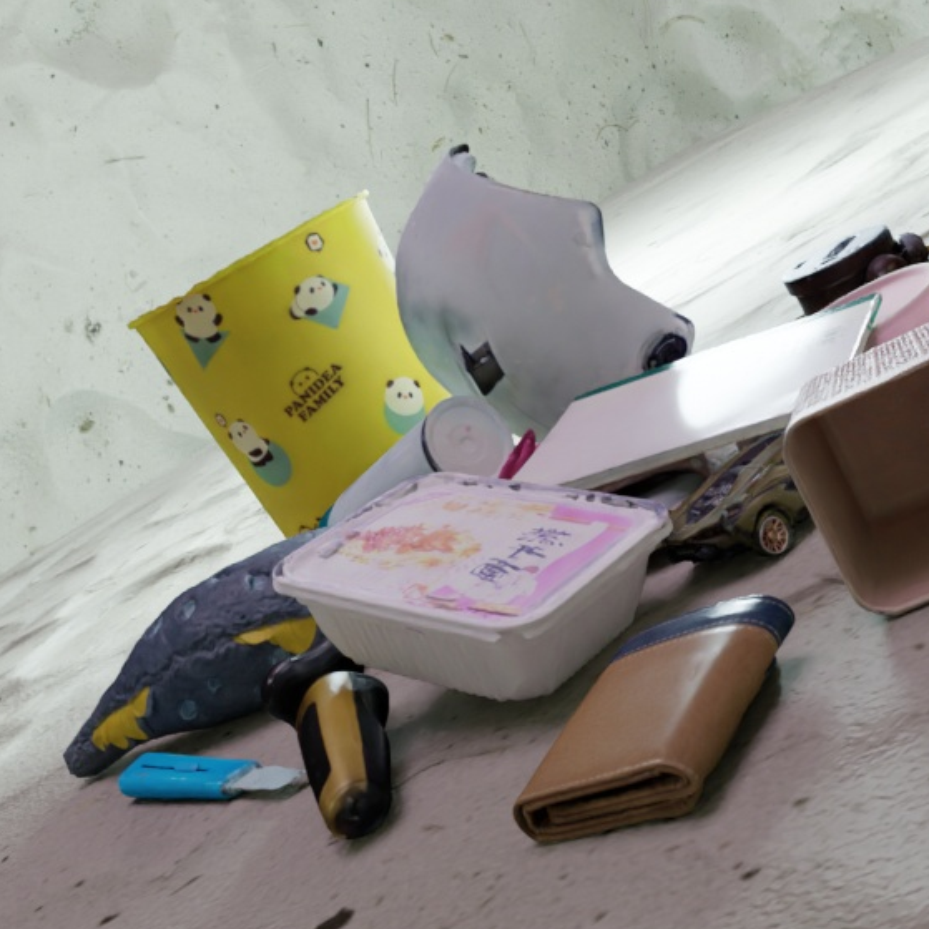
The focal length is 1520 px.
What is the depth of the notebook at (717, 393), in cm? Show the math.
Edge pixels: (519, 471), (868, 344)
Physical span across the view ≈ 21.3 cm
Apparent span = √((868 - 519)² + (471 - 344)²) = 371 px
Distance from the camera = focal length · physical span / apparent span = 1520 · 21.3 / 371 = 87.3 cm
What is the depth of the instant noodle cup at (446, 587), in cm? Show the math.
Edge pixels: (282, 562), (635, 613)
Physical span across the view ≈ 17.9 cm
Apparent span = √((635 - 282)² + (613 - 562)²) = 357 px
Distance from the camera = focal length · physical span / apparent span = 1520 · 17.9 / 357 = 76.2 cm
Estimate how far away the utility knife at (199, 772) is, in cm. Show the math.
Edge pixels: (118, 776), (305, 776)
Physical span across the view ≈ 10.6 cm
Apparent span = 305 - 118 = 187 px
Distance from the camera = focal length · physical span / apparent span = 1520 · 10.6 / 187 = 86.2 cm
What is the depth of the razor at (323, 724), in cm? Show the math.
Edge pixels: (296, 655), (382, 824)
Physical span across the view ≈ 9.4 cm
Apparent span = √((382 - 296)² + (824 - 655)²) = 190 px
Distance from the camera = focal length · physical span / apparent span = 1520 · 9.4 / 190 = 75.2 cm
